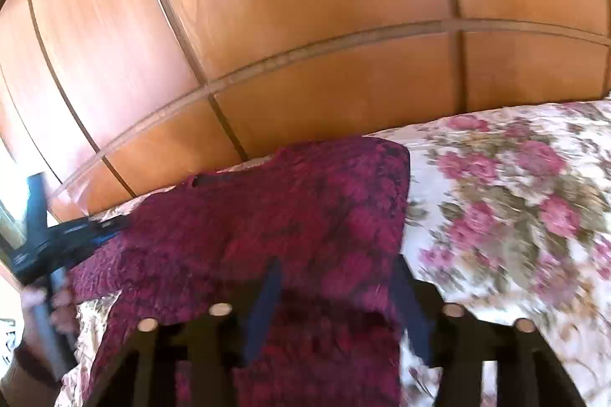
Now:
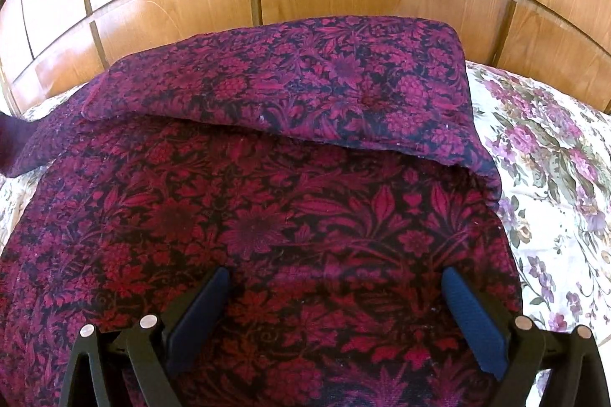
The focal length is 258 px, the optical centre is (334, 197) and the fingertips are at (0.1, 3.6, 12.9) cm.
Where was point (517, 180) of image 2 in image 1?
[446, 290]
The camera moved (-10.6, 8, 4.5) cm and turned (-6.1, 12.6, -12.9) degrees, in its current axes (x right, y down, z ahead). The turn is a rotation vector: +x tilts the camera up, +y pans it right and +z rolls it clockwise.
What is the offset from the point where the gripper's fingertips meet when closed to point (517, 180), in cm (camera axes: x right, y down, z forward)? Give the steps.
Match in image 1: (446, 290)
Lens distortion: too large to triangulate
Estimated depth ≈ 15.8 cm
Right of the camera ≈ 13.7 cm
Down from the camera ≈ -1.3 cm
Offset = (right, down, depth) − fingertips = (13.7, -1.3, 15.8) − (0.1, 3.6, 12.9) = (13.6, -4.9, 2.9) cm
Would closing now pinch that exact spot? no
